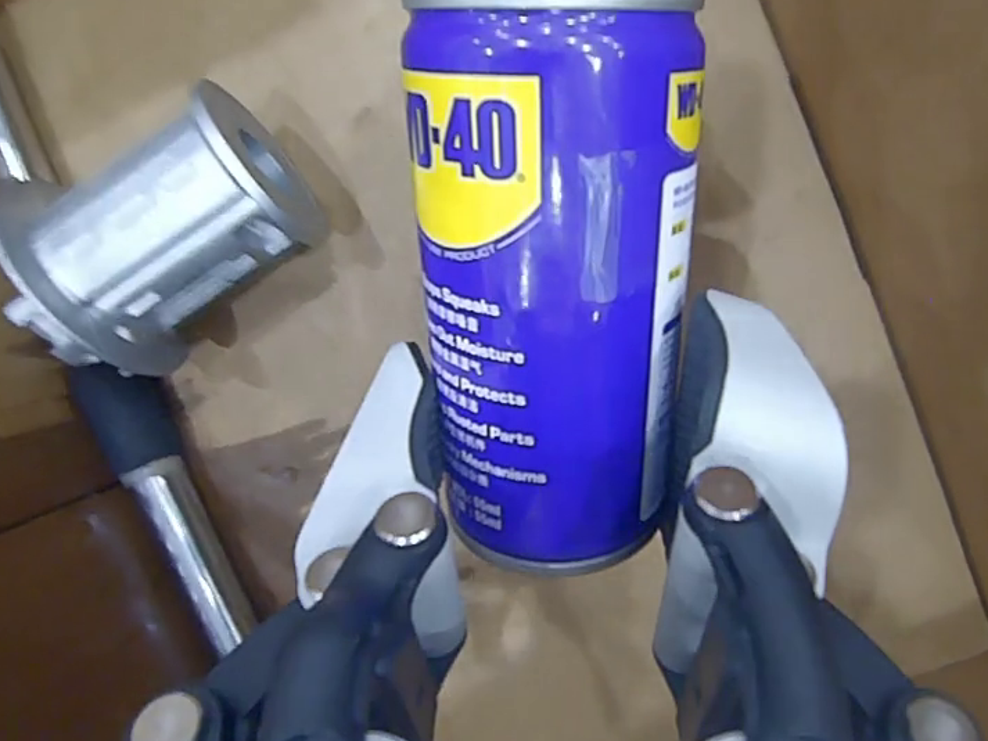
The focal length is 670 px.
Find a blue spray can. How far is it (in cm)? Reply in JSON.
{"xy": [553, 63], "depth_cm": 7.9}
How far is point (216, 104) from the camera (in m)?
0.157
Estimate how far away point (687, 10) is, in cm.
8.6
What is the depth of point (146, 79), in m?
0.189
